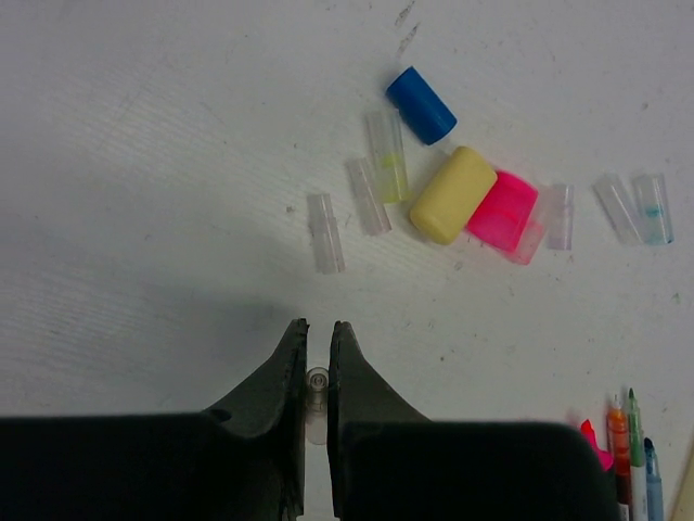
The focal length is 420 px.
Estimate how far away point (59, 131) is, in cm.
14.7
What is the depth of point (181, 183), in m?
0.161
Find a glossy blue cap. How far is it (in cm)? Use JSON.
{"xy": [423, 109], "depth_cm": 17.6}
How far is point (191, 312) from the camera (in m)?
0.166
